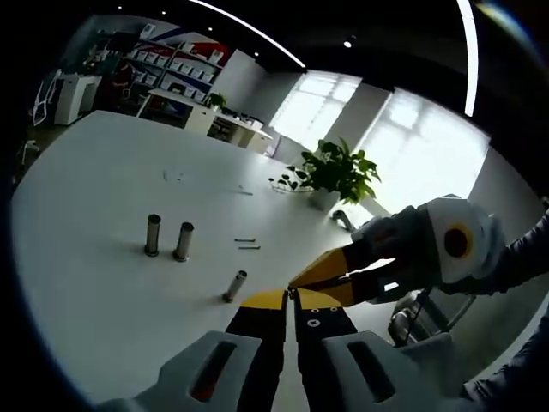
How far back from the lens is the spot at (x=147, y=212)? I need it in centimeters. Estimated at 27.0 cm.
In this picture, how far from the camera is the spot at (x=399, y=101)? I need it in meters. 2.115 m.
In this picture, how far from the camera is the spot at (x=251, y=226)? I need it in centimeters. Close to 44.6 cm.
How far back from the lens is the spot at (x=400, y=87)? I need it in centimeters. Roughly 204.6 cm from the viewpoint.
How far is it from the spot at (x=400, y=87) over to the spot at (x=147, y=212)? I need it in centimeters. Roughly 344.1 cm in a straight line.
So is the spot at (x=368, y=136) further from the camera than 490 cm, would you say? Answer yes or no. No
